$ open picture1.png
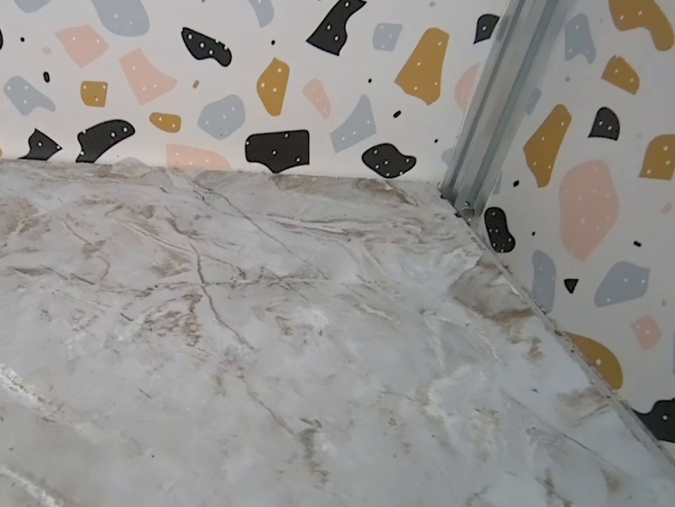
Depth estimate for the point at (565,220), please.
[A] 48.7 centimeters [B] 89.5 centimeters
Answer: A
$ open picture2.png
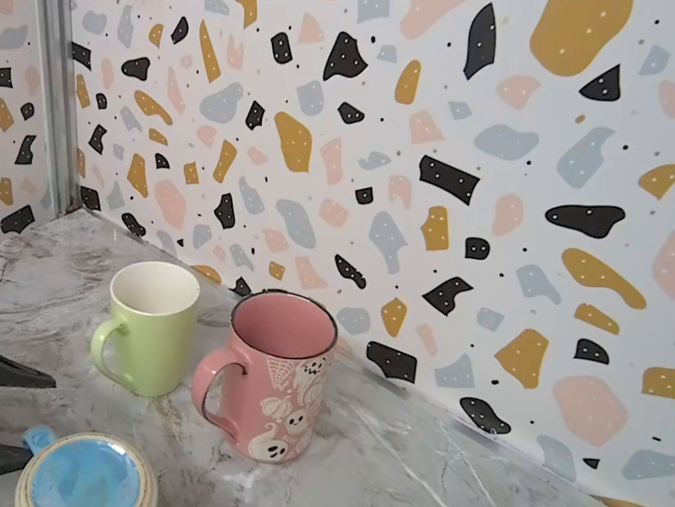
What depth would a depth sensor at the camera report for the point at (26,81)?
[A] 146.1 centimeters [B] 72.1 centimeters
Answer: B
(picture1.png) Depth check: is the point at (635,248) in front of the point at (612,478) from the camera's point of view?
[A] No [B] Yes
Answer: A
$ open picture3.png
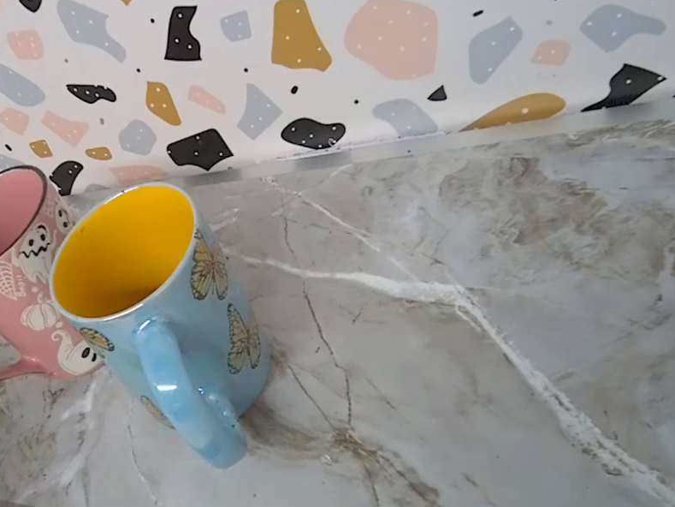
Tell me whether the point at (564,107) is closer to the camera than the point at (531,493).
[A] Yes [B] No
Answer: B
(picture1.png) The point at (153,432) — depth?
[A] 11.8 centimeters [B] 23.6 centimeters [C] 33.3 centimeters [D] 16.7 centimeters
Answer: B
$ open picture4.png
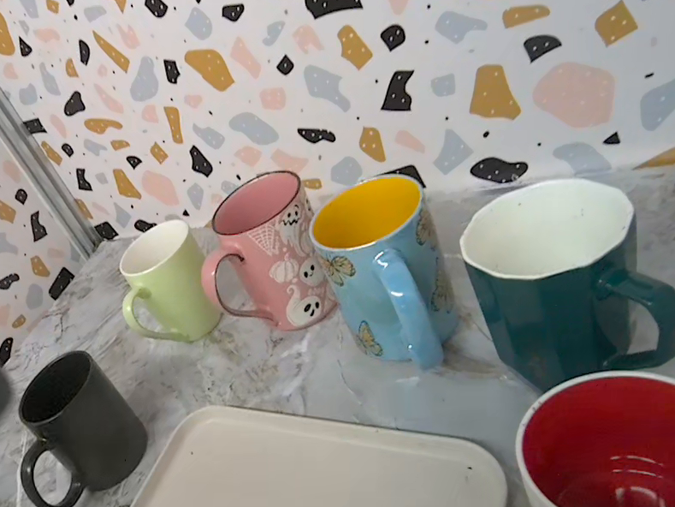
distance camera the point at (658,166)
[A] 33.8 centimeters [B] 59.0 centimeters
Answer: B
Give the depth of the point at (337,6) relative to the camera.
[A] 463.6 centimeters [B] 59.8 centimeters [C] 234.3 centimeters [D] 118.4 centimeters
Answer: B
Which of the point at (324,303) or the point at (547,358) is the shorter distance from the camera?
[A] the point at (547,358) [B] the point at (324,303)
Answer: A
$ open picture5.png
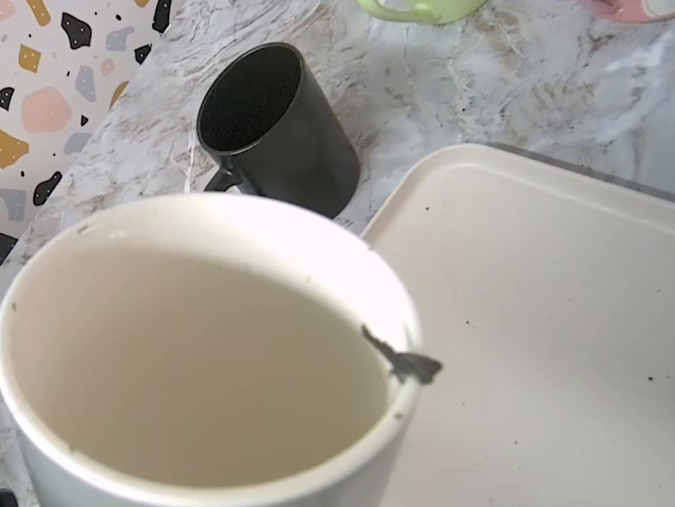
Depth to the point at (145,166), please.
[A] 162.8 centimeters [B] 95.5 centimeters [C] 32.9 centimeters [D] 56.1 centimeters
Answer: D
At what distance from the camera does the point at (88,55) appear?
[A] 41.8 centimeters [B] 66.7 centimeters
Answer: B
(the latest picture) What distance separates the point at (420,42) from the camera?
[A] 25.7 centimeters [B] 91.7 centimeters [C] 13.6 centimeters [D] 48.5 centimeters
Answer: D
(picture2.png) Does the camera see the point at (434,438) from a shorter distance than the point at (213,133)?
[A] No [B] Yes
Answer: B
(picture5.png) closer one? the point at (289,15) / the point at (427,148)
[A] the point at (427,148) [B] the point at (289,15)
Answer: A
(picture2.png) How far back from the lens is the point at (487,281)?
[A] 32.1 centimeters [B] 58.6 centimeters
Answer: B
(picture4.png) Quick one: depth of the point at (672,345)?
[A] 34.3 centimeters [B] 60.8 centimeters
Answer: A
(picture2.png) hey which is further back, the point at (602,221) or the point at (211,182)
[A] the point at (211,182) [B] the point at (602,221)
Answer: A
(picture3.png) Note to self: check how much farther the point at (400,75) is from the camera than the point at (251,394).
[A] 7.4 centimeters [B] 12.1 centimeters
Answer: B
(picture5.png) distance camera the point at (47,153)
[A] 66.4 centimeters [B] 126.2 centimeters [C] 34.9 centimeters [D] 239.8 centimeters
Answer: A
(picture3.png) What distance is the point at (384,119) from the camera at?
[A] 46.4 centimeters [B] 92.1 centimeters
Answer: A
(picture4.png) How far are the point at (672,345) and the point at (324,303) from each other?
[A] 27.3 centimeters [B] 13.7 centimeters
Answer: A
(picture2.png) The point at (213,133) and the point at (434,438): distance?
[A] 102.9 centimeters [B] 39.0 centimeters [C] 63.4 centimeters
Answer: B
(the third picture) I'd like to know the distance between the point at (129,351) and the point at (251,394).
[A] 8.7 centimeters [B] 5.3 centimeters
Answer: A
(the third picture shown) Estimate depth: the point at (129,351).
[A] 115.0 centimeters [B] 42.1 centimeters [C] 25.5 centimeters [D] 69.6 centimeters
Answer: C
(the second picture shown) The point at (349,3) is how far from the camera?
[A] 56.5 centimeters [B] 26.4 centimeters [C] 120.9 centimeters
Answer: A
